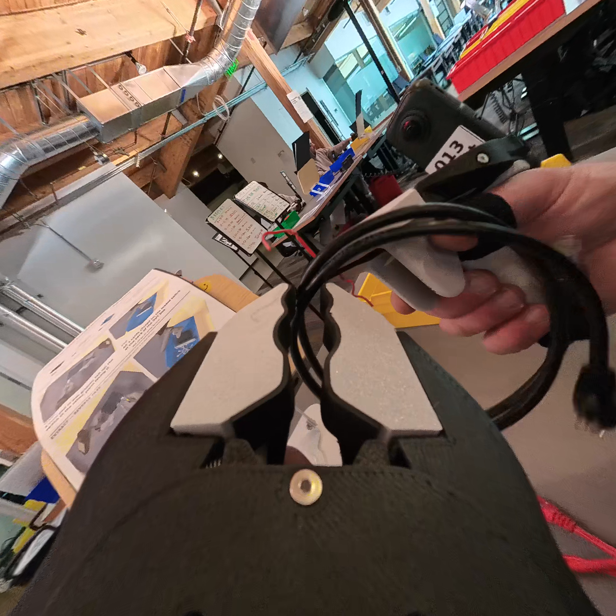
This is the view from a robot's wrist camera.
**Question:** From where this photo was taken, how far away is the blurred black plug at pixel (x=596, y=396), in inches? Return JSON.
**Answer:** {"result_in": 4.8}

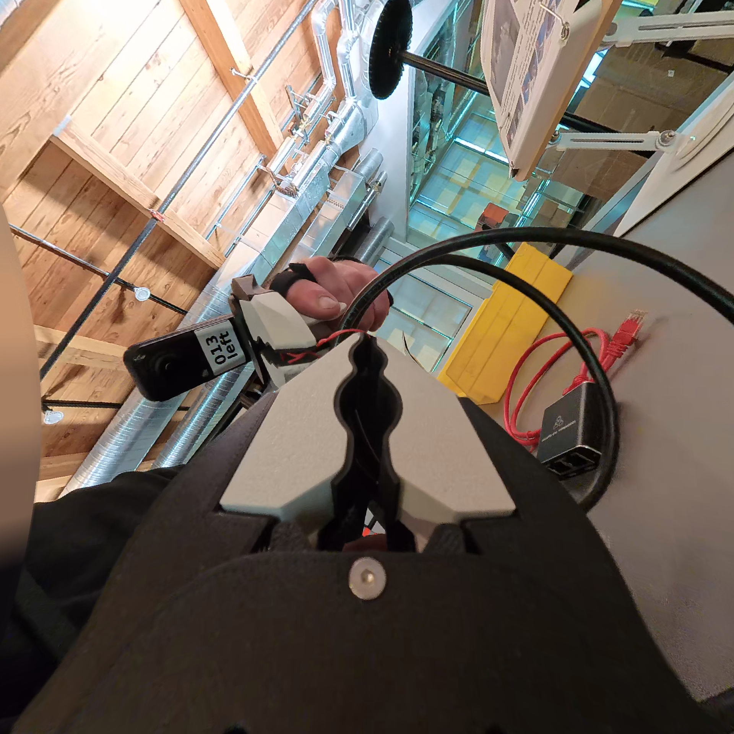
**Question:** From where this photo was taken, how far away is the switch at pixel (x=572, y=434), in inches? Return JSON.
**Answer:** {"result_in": 8.1}

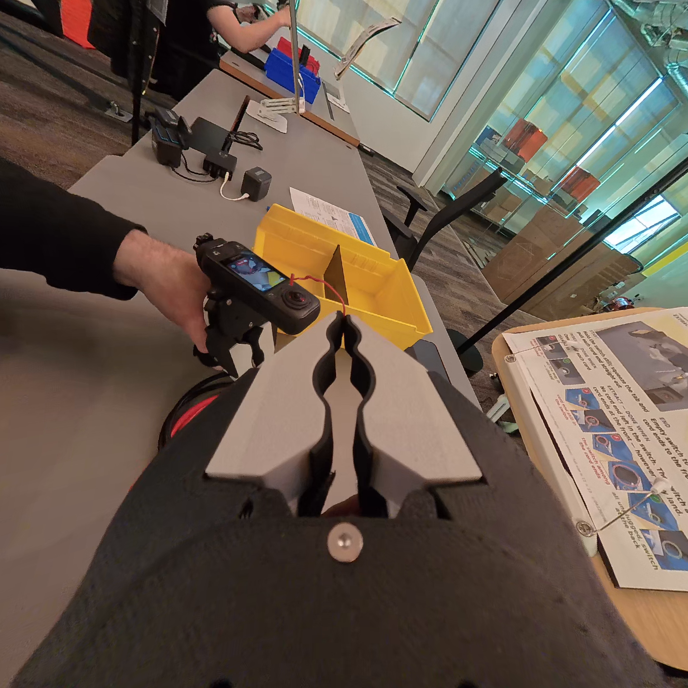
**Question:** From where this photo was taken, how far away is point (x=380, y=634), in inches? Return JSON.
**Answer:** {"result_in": 1.6}

